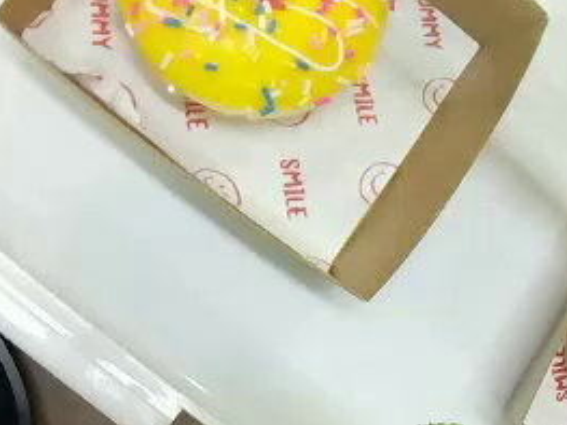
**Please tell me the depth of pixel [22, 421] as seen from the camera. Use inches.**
8.8 inches

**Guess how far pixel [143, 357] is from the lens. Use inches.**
9.4 inches

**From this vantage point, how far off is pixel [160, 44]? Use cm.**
22.9 centimeters

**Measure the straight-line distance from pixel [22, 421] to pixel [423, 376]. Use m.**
0.136 meters

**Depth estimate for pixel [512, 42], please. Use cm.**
27.4 centimeters

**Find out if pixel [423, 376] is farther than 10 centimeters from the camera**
yes

